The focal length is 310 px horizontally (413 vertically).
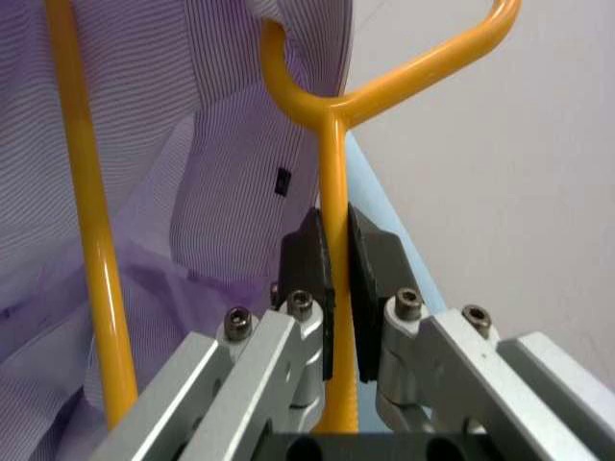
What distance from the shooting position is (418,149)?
59.1 cm

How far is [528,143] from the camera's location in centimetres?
54.0

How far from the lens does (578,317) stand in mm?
525

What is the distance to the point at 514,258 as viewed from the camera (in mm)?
551

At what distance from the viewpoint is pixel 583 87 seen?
1.684 feet

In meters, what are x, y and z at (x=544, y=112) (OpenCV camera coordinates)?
(0.412, -0.155, 0.531)

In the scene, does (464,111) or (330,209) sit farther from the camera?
(464,111)

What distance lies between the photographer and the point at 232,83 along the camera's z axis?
0.587 feet

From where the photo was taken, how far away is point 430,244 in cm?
58.9

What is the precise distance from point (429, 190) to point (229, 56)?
0.50 m

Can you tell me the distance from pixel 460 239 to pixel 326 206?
52.5 cm

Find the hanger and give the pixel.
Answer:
[332, 182]

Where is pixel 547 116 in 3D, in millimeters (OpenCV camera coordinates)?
(417, -150, 530)

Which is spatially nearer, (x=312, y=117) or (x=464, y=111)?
(x=312, y=117)

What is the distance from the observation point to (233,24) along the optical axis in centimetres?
16.7

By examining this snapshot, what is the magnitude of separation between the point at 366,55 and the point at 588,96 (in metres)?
0.37

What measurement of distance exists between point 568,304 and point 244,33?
2.060 ft

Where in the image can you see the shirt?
[191,114]
